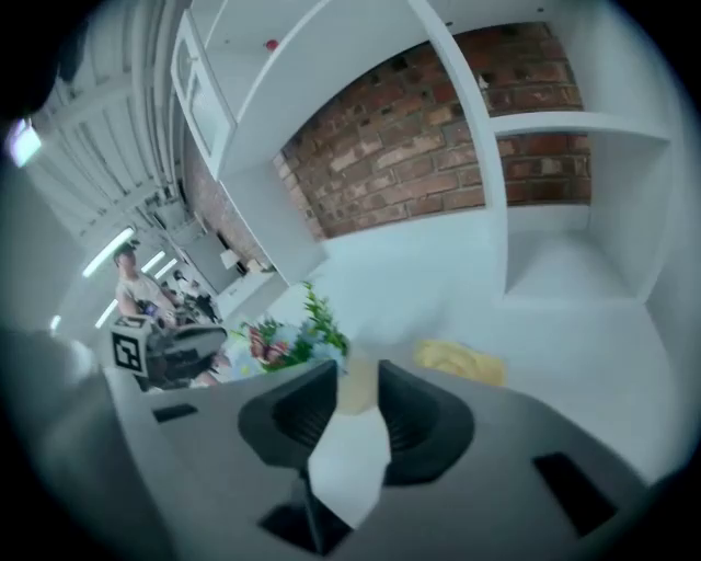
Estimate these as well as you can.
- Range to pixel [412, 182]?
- 18.2 in.
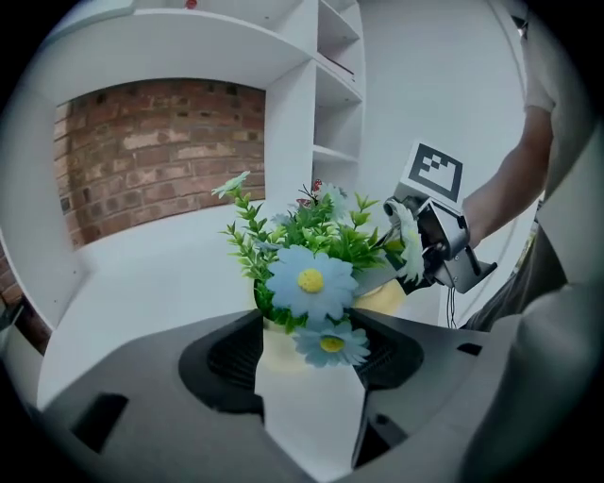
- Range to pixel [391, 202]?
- 6.5 in.
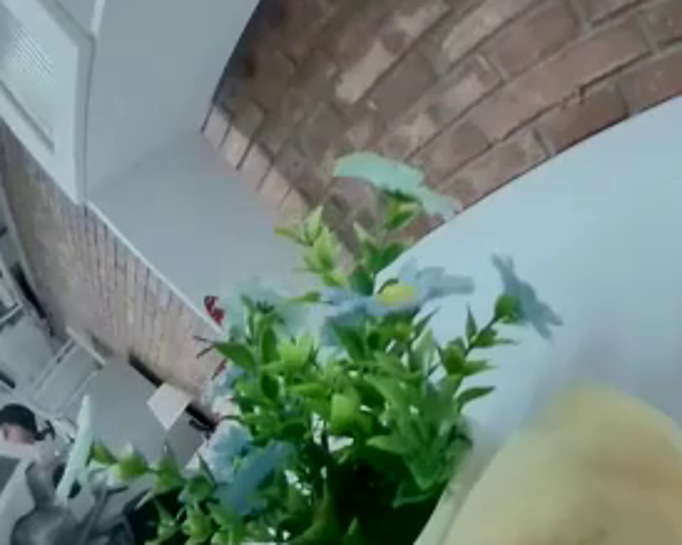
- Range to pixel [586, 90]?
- 16.8 in.
